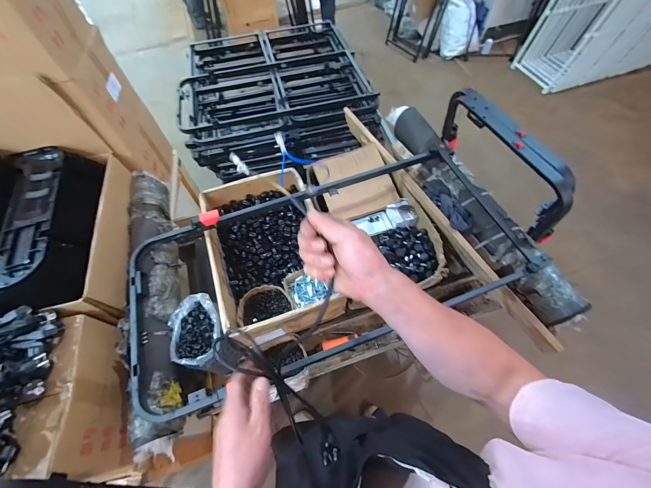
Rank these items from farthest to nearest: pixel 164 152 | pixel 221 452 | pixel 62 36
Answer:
pixel 164 152
pixel 62 36
pixel 221 452

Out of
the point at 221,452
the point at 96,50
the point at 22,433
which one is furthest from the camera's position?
the point at 96,50

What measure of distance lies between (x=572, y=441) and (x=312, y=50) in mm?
2583

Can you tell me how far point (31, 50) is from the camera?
674 mm

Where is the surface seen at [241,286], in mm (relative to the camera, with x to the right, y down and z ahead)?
(-278, 140, 914)

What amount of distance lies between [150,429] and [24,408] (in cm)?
26.4

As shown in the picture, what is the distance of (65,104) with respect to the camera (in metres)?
0.777

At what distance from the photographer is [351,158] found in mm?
1044

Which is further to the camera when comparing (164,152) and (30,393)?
(164,152)

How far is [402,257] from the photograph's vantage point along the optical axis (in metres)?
0.870

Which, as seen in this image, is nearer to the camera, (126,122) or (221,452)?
(221,452)

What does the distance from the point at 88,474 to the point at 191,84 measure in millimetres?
1838

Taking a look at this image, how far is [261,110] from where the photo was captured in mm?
1712

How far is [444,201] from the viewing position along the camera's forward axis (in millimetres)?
901

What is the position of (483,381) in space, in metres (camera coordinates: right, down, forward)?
(0.208, 0.180, 0.364)

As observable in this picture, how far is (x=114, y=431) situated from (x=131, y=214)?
2.024ft

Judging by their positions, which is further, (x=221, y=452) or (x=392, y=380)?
(x=392, y=380)

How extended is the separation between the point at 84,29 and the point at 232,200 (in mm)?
645

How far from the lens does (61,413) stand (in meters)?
0.571

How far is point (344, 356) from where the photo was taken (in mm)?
896

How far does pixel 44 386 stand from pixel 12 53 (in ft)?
2.547

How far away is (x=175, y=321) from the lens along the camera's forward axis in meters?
0.739

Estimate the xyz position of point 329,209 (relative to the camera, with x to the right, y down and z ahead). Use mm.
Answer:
(15, -124, 985)
